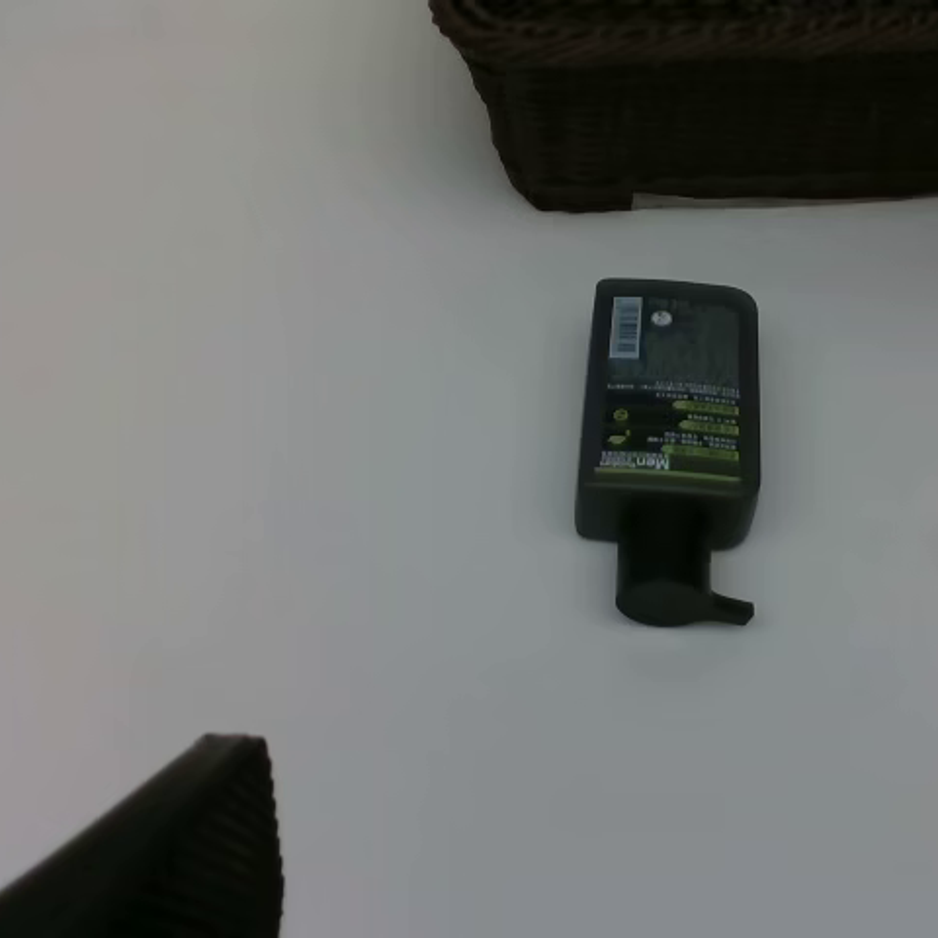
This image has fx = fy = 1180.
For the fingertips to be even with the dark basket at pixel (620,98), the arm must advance 0.388 m.
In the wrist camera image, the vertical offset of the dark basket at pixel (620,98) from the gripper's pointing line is 0.029 m up.
